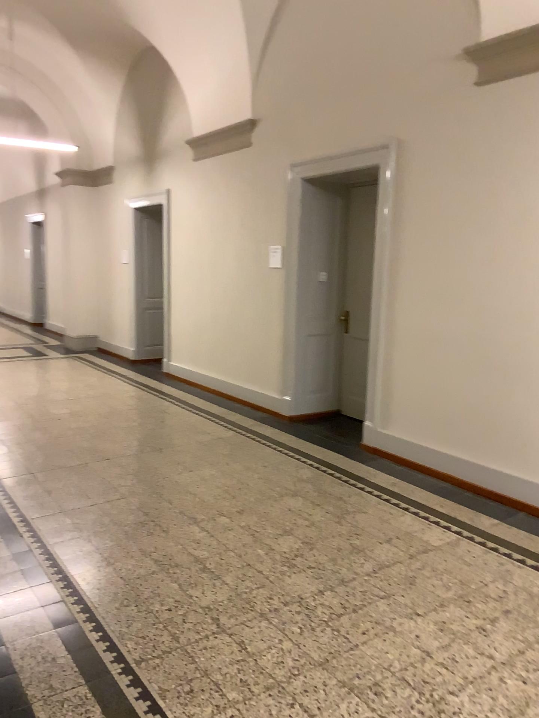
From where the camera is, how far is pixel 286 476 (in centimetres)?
439

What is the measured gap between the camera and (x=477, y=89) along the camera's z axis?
4039 millimetres

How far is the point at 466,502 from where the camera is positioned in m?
3.99

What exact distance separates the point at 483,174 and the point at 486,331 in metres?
1.06

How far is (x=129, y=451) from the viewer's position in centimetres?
489

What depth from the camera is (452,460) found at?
4.34m

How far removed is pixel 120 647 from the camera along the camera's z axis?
7.89 feet

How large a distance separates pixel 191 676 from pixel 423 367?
295 centimetres

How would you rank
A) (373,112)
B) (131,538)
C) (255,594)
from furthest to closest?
(373,112) → (131,538) → (255,594)

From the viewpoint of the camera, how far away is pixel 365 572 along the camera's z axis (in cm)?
306

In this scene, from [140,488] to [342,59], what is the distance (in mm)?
3812

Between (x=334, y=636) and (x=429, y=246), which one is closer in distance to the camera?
(x=334, y=636)

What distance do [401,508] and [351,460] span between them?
95 centimetres

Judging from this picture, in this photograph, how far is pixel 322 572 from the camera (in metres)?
3.05

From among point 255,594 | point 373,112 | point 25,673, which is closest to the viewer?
point 25,673

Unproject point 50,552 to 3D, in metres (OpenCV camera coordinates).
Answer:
(-1.16, 1.07, 3.17)

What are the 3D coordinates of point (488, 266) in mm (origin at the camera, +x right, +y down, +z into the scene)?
(1491, -574, 4031)

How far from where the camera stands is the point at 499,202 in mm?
3926

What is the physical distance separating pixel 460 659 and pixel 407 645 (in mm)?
212

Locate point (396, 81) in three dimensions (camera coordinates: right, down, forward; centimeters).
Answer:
(99, -209, 461)

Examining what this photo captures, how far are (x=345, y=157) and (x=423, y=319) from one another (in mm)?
1533

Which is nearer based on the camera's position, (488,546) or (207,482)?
(488,546)
